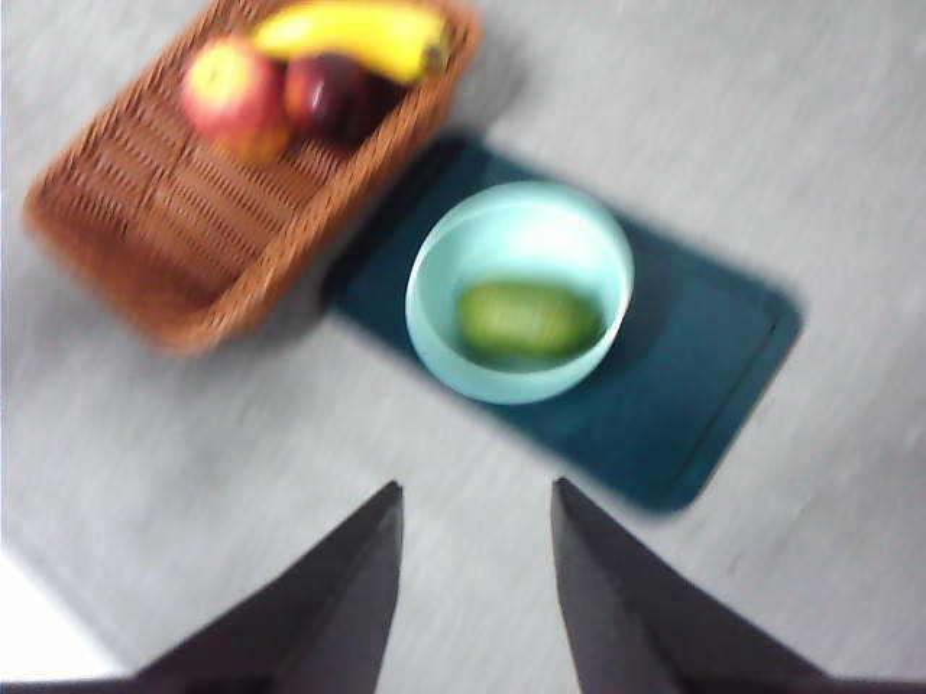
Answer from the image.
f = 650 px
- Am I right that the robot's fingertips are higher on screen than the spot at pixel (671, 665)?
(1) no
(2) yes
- (2)
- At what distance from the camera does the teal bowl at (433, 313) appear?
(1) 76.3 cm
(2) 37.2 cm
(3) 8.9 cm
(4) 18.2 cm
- (2)
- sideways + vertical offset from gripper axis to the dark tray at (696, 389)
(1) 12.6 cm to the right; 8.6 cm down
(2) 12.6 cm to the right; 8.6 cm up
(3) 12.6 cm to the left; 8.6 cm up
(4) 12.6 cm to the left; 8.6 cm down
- (1)
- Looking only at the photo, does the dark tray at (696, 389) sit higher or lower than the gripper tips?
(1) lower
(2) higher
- (2)
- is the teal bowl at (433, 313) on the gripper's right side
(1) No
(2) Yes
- (1)
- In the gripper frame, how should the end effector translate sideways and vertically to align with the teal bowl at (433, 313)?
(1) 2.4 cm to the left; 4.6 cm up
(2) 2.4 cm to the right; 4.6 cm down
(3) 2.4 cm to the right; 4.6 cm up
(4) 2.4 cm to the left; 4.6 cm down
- (4)
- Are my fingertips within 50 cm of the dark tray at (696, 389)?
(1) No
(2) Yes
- (2)
